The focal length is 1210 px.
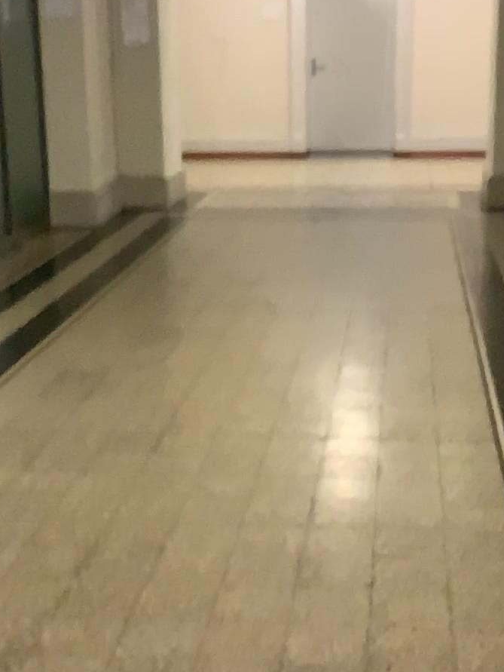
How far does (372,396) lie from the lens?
4.75m

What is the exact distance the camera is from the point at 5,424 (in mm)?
4536

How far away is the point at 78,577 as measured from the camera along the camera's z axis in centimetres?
329

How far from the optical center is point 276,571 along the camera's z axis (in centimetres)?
330

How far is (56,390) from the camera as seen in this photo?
4915 mm

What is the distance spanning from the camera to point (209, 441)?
14.2ft
